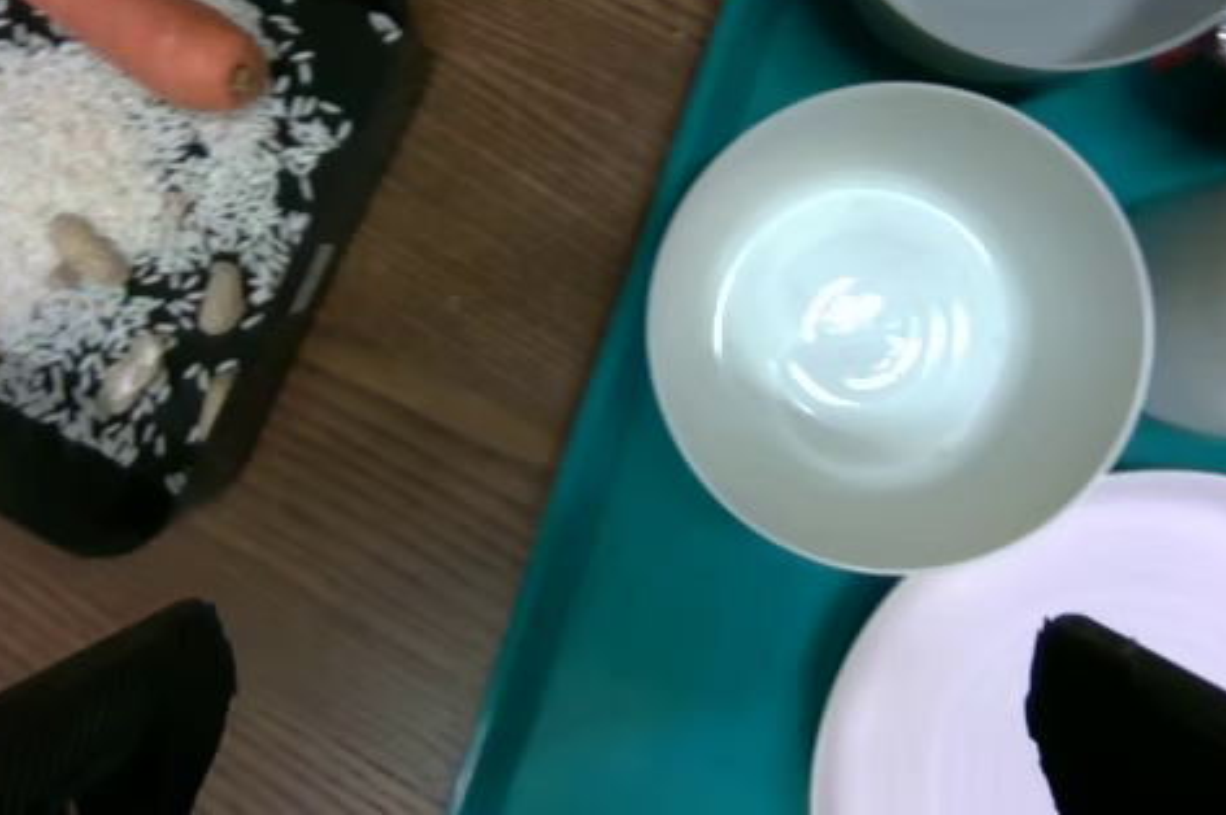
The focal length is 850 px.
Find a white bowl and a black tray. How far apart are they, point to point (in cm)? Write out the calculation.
White bowl: at (900, 297), depth ≈ 24.2 cm
Black tray: at (92, 504), depth ≈ 25.0 cm
Gap in the image plane ≈ 24.6 cm
Depth gap = 25.0 − 24.2 = 0.8 cm
Distance = √(gap in the image plane² + depth gap²) = √(24.6² + 0.8²) = 24.6 cm
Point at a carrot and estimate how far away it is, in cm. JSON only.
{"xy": [154, 32], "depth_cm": 23.6}
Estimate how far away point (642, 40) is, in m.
0.259
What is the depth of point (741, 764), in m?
0.253
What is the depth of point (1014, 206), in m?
0.222
